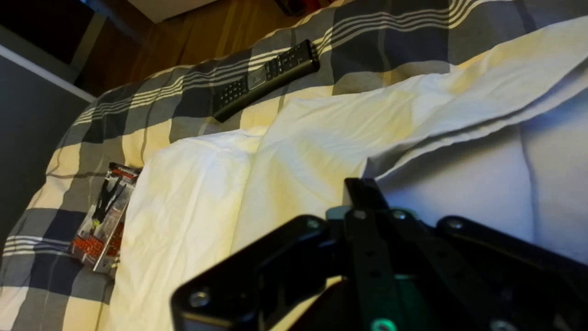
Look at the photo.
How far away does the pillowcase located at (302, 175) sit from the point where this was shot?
about 13.0 inches
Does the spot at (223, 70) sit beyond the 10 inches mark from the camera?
yes
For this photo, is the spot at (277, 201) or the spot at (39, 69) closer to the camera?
the spot at (277, 201)
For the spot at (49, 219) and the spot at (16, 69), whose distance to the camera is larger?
the spot at (16, 69)
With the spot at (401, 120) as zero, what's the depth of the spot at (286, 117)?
about 4.0 inches
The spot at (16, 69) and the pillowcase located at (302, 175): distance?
about 85.7 inches
